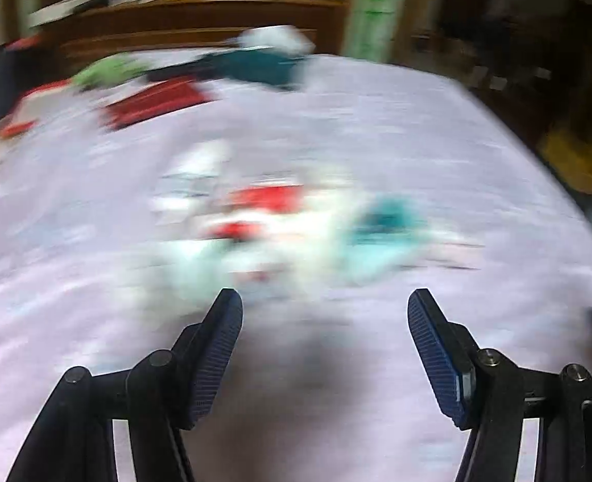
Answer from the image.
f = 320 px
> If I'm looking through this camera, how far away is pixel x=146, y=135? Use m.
0.375
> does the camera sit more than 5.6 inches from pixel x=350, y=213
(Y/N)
Y
